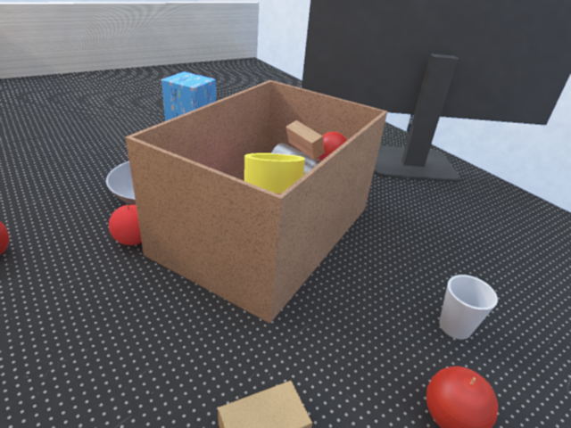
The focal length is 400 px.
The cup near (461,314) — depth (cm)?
56.9cm
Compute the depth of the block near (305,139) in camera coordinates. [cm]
70.5cm
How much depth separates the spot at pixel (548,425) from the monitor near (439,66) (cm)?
39.8cm
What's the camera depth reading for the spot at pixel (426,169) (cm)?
103.1cm
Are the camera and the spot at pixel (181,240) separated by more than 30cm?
Yes
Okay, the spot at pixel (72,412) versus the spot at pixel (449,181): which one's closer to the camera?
The spot at pixel (72,412)
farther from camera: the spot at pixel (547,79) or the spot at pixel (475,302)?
The spot at pixel (547,79)
